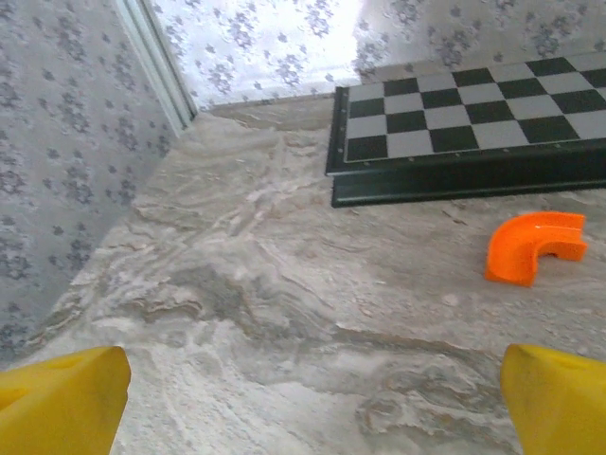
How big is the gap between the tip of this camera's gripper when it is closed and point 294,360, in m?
0.181

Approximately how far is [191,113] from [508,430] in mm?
615

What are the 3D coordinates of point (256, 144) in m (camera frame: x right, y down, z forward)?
(-0.068, -0.110, 0.491)

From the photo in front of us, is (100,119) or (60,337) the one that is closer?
(60,337)

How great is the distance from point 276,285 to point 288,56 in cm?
38.2

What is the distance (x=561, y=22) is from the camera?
0.454m

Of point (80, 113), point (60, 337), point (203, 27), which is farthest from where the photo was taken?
point (203, 27)

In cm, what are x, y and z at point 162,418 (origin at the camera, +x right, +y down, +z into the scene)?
(-10.0, 13.1, 25.3)

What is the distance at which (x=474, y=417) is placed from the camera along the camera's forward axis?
0.216 meters

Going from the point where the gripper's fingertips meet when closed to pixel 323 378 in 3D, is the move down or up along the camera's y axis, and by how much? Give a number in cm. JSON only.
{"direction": "down", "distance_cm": 6.7}

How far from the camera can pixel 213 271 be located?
0.341 metres

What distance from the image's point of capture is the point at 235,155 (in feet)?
1.575

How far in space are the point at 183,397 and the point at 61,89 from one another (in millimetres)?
384

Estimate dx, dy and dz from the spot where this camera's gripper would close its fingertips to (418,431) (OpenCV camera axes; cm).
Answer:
(6.4, 8.5, 12.4)

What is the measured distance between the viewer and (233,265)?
0.342 meters

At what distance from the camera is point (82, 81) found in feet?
1.503

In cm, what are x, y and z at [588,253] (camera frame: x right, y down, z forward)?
(21.1, 1.9, 27.6)

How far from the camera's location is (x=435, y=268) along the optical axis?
0.295 metres

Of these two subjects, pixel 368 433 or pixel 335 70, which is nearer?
pixel 368 433

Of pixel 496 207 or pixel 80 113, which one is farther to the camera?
pixel 80 113

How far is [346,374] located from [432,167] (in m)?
0.190

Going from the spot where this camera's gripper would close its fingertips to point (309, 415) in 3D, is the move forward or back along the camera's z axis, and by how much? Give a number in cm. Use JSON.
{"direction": "forward", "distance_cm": 14.3}

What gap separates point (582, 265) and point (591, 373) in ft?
0.807

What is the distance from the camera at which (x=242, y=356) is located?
274 mm

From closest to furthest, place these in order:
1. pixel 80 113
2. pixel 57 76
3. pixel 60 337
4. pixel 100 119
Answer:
pixel 60 337 → pixel 57 76 → pixel 80 113 → pixel 100 119

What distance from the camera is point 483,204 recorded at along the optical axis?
1.093 feet
